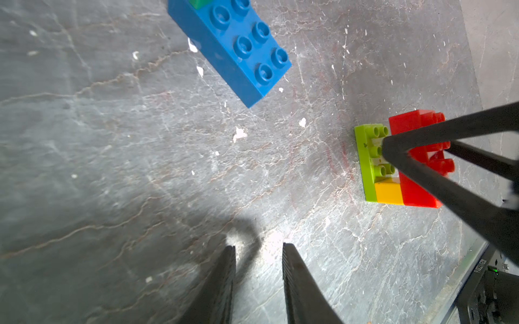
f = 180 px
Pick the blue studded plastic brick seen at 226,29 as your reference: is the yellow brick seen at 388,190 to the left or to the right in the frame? Right.
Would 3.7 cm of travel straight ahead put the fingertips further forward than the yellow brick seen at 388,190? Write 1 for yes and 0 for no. 0
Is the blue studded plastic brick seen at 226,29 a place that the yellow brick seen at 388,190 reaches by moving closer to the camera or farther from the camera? Closer.
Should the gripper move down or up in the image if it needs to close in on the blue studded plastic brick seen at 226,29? Up.
